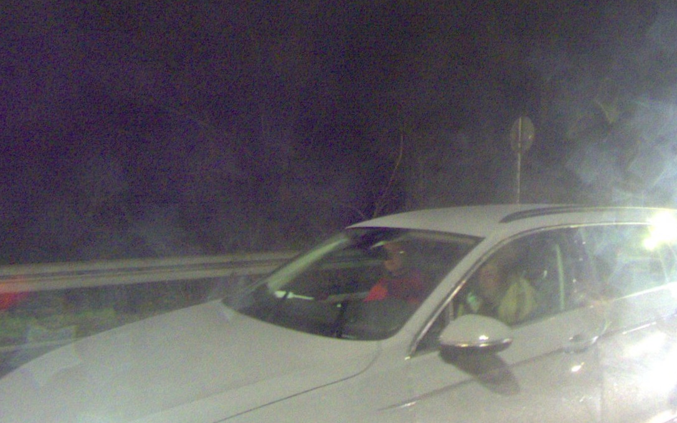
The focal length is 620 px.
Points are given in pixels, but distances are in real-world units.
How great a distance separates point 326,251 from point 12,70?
13.5 meters

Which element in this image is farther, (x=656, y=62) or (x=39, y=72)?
(x=656, y=62)

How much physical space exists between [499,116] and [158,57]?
41.6 ft

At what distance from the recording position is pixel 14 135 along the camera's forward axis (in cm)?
1423

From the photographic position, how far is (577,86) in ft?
72.5

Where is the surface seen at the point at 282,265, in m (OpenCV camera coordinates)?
(-0.31, 0.30, 3.67)

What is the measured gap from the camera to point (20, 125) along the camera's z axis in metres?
15.8

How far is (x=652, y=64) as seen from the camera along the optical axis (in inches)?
911

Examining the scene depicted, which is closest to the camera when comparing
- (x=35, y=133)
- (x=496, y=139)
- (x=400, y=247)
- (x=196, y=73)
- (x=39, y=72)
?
(x=400, y=247)

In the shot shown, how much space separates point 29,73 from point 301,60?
6.26 meters

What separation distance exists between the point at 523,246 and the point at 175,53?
1402cm

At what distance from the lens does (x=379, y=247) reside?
9.93 feet

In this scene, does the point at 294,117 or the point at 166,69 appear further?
the point at 294,117

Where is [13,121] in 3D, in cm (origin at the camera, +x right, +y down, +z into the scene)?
(-686, -186, 1433)

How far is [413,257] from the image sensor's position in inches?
140

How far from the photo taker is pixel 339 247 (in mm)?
3359

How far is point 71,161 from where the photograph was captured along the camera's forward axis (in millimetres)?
14447

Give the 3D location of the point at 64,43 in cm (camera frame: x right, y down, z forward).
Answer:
(-632, -381, 1547)

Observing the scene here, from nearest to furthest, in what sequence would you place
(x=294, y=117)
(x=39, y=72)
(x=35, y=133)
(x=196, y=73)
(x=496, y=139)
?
(x=35, y=133), (x=196, y=73), (x=39, y=72), (x=294, y=117), (x=496, y=139)

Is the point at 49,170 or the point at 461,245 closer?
the point at 461,245

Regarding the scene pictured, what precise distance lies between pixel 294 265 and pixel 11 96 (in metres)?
11.8

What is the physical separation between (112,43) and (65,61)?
1.20 m

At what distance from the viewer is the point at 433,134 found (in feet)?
53.0
